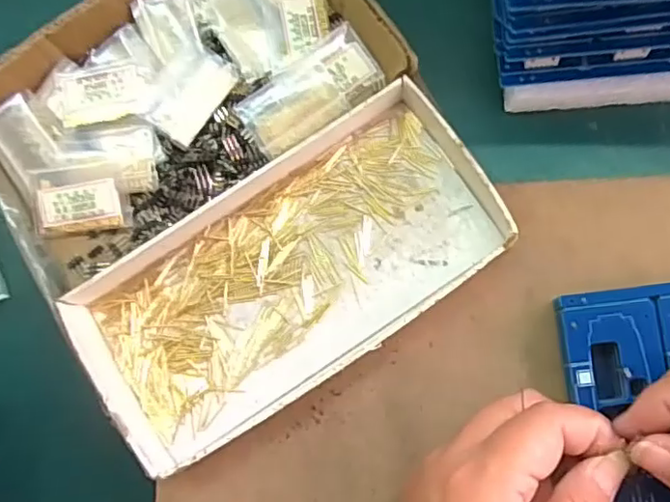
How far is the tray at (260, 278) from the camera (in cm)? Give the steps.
Endpoints: (100, 399), (474, 159)
Actual size ≈ 20.2 cm
Size in pixels = sqrt((474 - 100)^2 + (399 - 159)^2) = 444 px
Focal length ≈ 610 px
Depth = focal length * actual size / size in pixels = 610 * 20.2 / 444 = 27.8 cm
